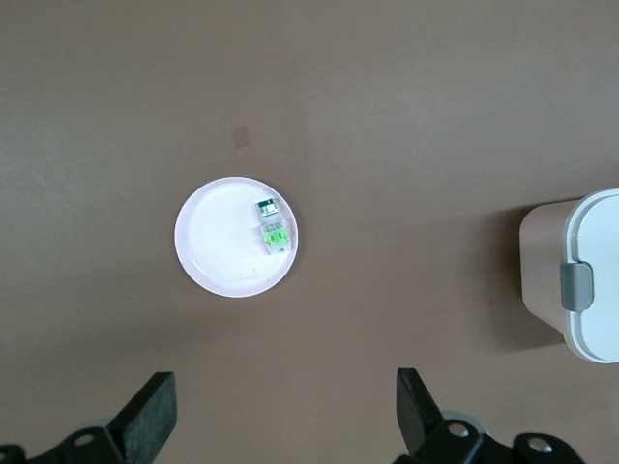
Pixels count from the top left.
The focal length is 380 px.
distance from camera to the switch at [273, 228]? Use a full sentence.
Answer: Measured from the camera, the switch at [273, 228] is 56.1 cm away.
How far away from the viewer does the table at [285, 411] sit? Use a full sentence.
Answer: The table at [285, 411] appears at a camera distance of 62.7 cm.
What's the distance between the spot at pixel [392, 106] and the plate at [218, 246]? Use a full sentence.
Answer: Taking depth into account, the spot at pixel [392, 106] and the plate at [218, 246] are 34.8 cm apart.
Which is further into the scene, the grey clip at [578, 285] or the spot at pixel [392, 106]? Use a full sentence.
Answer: Of the grey clip at [578, 285] and the spot at pixel [392, 106], the more distant from the viewpoint is the spot at pixel [392, 106].
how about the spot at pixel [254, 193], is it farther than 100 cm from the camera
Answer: no
